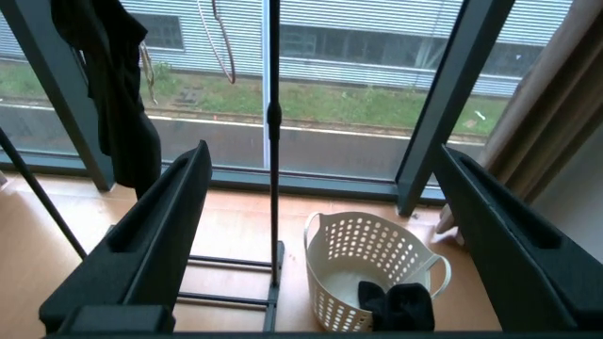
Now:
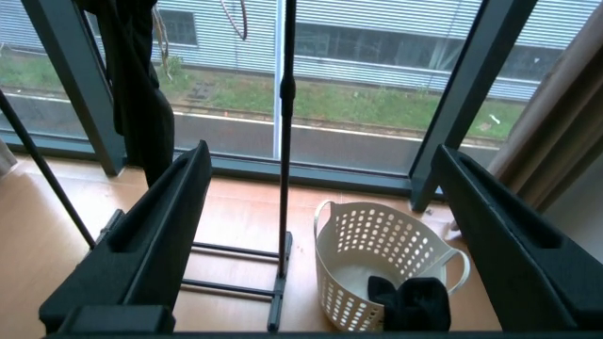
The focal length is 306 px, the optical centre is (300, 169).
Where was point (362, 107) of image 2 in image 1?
[350, 107]
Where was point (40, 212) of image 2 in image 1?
[32, 228]
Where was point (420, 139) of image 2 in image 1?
[408, 138]
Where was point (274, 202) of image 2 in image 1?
[265, 212]
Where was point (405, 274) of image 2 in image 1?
[393, 278]
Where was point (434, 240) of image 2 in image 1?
[419, 246]
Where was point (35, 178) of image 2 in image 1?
[26, 196]
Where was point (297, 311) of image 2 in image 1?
[291, 317]
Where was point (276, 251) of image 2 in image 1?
[269, 261]
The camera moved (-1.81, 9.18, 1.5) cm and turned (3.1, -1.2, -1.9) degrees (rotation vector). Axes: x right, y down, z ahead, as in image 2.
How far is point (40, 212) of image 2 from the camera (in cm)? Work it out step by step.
Same point in image 1: (32, 228)
Lens distortion: small
Corrected for the turn = (32, 228) rotated by (-3.1, 1.2, 1.9) degrees = (38, 235)
Parallax in y = 235 - 212 = 23 px
Pixels from centre = 235 - 169 = 66 px
Depth = (focal length * move down - pixels from centre * move ahead) / parallax = (306 * 9.18 - 66 * 1.5) / 23 = (2809.08 - 99) / 23 = 2710.08 / 23 = 117.8 cm
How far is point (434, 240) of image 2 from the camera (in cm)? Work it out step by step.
Same point in image 1: (419, 246)
Lens distortion: small
Corrected for the turn = (419, 246) rotated by (-3.1, 1.2, 1.9) degrees = (425, 269)
Parallax in y = 269 - 240 = 29 px
Pixels from centre = 269 - 169 = 100 px
Depth = (focal length * move down - pixels from centre * move ahead) / parallax = (306 * 9.18 - 100 * 1.5) / 29 = (2809.08 - 150) / 29 = 2659.08 / 29 = 91.7 cm
